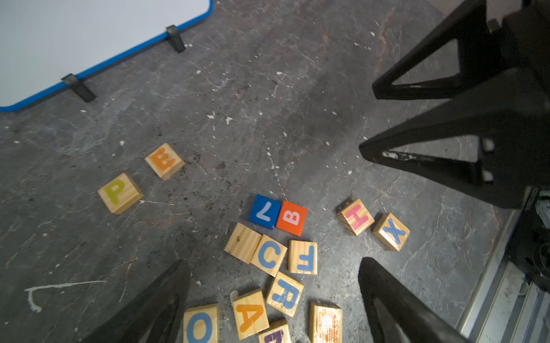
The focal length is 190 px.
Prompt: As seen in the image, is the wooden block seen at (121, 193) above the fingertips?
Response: yes

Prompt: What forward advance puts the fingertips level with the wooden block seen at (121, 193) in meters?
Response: 0.108 m

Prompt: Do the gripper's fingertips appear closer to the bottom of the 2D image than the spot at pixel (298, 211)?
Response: yes

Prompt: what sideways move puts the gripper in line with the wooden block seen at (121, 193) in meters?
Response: 0.164 m to the left

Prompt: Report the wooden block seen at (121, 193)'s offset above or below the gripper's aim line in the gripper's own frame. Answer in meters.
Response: 0.032 m down

